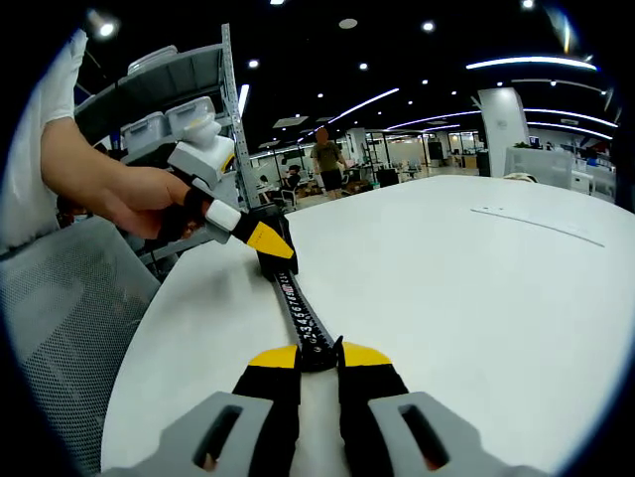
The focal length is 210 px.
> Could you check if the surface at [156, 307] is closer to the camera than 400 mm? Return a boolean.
True
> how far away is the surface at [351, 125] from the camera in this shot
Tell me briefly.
I'd say 5216 mm.
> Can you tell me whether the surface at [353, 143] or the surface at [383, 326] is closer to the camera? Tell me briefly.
The surface at [383, 326], by the look of it.
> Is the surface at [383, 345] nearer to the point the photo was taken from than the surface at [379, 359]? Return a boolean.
False
